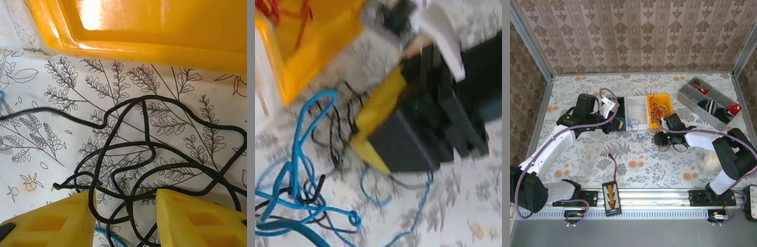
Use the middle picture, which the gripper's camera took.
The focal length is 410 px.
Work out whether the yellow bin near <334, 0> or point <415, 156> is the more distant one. yellow bin near <334, 0>
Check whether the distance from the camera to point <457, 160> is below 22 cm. no
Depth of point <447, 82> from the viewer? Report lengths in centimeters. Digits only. 26.6
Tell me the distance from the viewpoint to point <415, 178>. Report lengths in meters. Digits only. 0.364
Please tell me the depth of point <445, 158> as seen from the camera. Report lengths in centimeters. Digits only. 29.7
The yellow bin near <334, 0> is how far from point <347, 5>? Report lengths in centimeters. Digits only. 1.3
